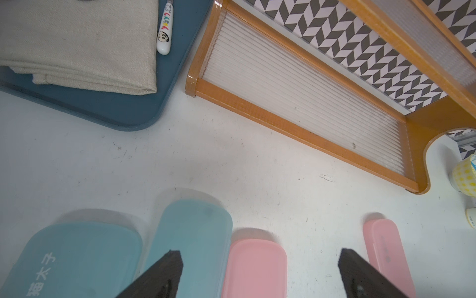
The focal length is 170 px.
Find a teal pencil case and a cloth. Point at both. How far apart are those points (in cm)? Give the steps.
Teal pencil case: pixel (195, 232), depth ≈ 18.8 cm
Cloth: pixel (77, 46), depth ≈ 18.0 cm
Offset in the image plane ≈ 22.8 cm
Depth offset = 18.8 - 18.0 = 0.8 cm
Distance = √(offset in the image plane² + depth offset²) = √(22.8² + 0.8²) = 22.8 cm
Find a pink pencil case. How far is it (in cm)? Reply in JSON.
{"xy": [257, 268], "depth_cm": 20.6}
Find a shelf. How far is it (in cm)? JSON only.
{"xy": [296, 85], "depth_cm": 32.9}
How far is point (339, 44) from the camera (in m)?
0.410
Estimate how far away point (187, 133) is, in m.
0.223
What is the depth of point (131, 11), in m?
0.217
